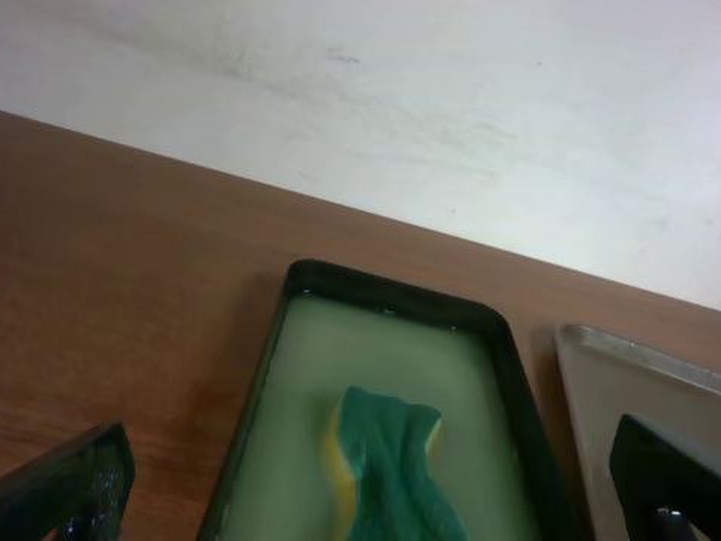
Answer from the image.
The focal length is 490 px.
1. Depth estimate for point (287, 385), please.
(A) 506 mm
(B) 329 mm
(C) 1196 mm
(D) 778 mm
B
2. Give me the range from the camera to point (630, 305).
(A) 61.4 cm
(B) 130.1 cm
A
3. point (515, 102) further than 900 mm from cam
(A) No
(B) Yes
A
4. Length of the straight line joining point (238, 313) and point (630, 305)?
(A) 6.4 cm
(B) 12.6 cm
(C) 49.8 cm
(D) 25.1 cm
C
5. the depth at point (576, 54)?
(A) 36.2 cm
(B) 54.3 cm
B
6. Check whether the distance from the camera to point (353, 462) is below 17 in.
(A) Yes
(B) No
A
